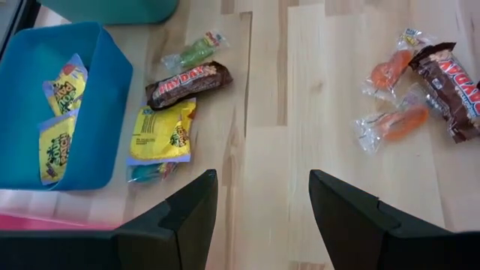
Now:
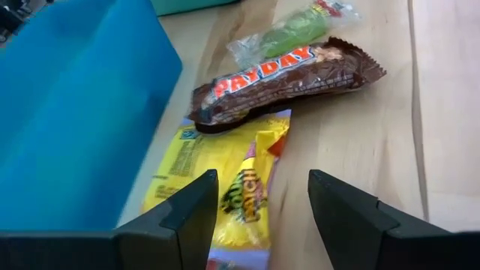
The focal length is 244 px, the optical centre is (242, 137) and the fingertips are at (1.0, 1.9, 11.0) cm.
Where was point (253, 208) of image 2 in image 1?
[183, 140]
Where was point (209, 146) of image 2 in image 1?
[159, 117]
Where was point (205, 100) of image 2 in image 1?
[154, 94]
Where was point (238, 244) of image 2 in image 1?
[179, 154]
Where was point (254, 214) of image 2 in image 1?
[183, 143]
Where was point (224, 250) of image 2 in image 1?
[173, 158]
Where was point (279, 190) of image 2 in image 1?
[194, 132]
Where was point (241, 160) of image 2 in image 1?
[175, 122]
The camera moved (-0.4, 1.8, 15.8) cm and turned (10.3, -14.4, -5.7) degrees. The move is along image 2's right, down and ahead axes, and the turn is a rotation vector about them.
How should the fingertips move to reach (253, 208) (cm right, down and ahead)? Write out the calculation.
Same point in image 1: (183, 140)
Lens distortion: small
Corrected for the turn = (183, 140) rotated by (-10.3, 14.4, 5.7) degrees = (243, 181)
Disparity in y = 181 - 208 = -27 px
Pixels from centre = 181 - 137 = 44 px
Depth = (focal length · move down - pixels from centre · move ahead) / disparity = (244 · 1.8 - 44 · 15.8) / (-27) = (439.2 - 695.2) / (-27) = -256 / (-27) = 9.5 cm
Right of the camera = (x - centre x) · depth / focal length = (253 - 242) · 9.5 / 244 = 0.4 cm
Down from the camera = (y - centre y) · depth / focal length = (208 - 137) · 9.5 / 244 = 2.8 cm
From the fingertips = (right, down, depth) - fingertips = (0.4, 2.8, 9.5) - (1.0, 1.9, 11.0) = (-0.6, 0.9, -1.5) cm
Is that point where the fingertips would close? yes
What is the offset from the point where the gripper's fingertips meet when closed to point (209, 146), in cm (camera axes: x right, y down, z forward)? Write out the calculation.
Same point in image 1: (159, 117)
Lens distortion: small, but the parallax is too slight for a reliable depth
Depth ≈ 13.2 cm
Right of the camera = (x - centre x) · depth / focal length = (209 - 242) · 13.2 / 244 = -1.8 cm
Down from the camera = (y - centre y) · depth / focal length = (146 - 137) · 13.2 / 244 = 0.5 cm
From the fingertips = (right, down, depth) - fingertips = (-1.8, 0.5, 13.2) - (1.0, 1.9, 11.0) = (-2.8, -1.4, 2.2) cm
Is that point where the fingertips would close? no
